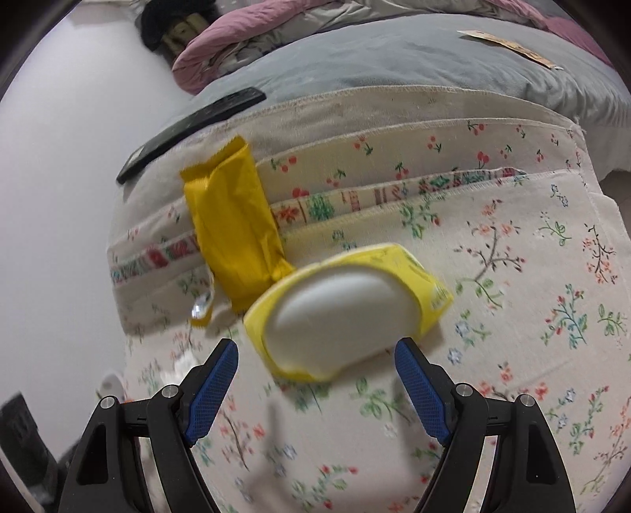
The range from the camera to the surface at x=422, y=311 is 106 mm.
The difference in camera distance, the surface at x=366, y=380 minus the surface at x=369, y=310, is 42 mm.
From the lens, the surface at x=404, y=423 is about 124 mm away.
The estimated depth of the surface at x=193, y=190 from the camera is 142 mm.
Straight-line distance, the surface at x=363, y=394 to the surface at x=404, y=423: 34 mm.
